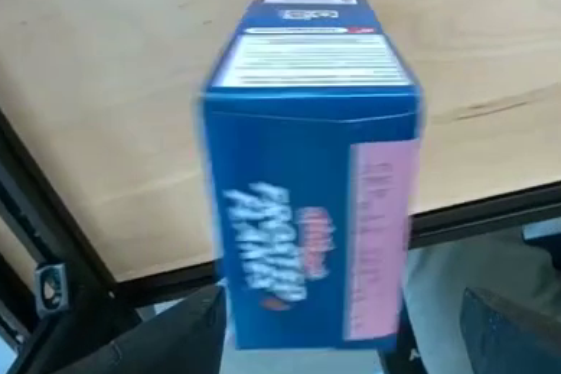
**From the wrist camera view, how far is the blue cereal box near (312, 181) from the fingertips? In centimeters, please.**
3.3

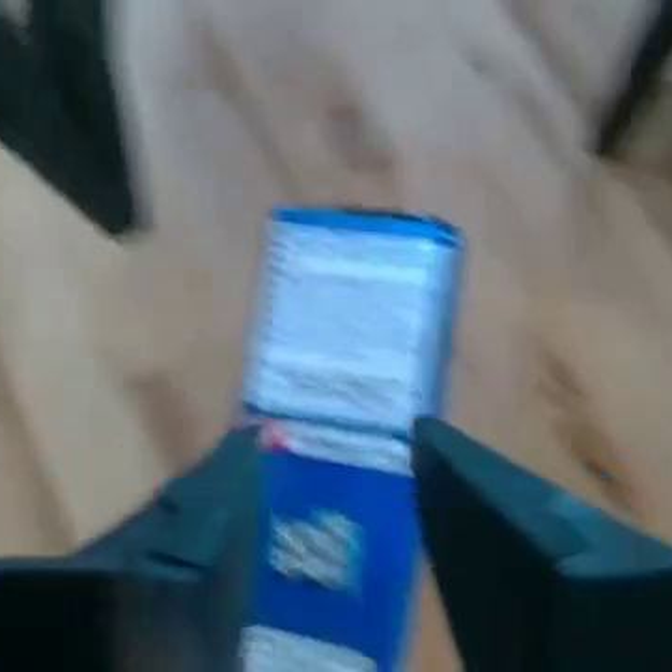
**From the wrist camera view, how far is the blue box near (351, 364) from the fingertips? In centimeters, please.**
2.4

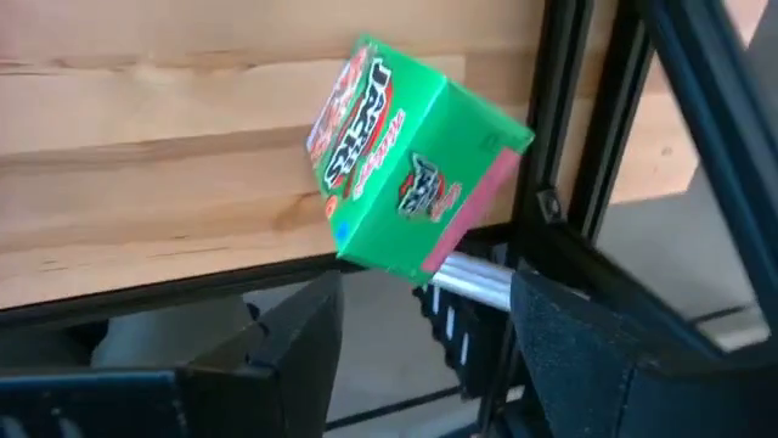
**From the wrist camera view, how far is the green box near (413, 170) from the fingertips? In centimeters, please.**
4.8

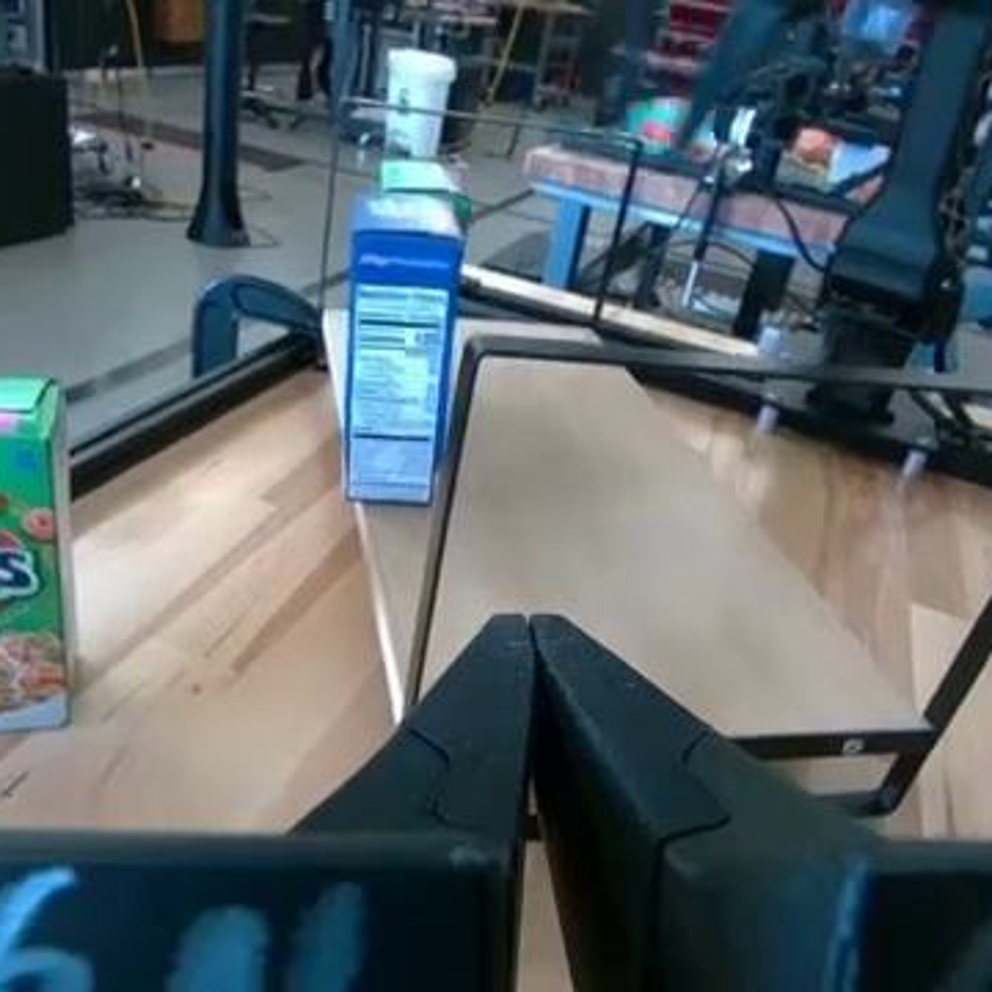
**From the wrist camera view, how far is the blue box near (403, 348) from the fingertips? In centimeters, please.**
27.6

